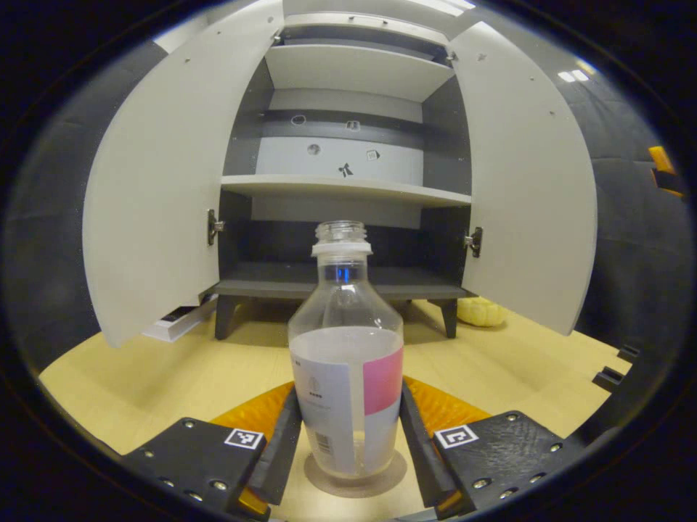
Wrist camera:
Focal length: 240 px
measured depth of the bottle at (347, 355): 0.093 meters
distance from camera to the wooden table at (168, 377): 0.233 meters
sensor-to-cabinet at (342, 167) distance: 0.638 meters
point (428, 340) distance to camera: 0.446 meters
